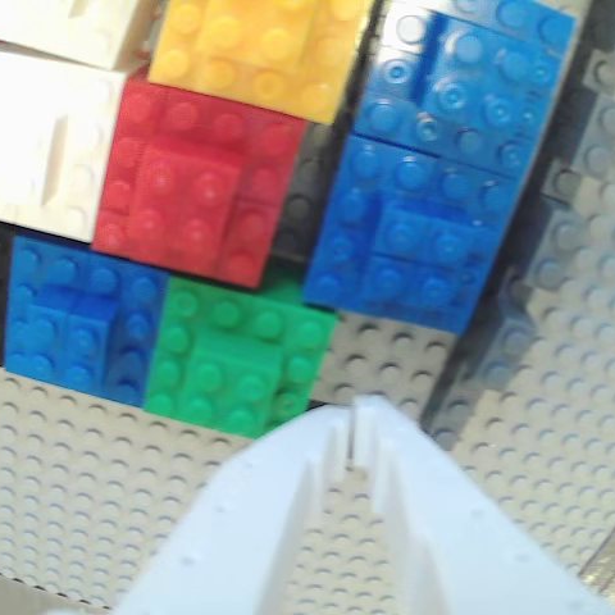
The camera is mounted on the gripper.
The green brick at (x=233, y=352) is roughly 31mm across.
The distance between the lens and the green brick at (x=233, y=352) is 122mm.
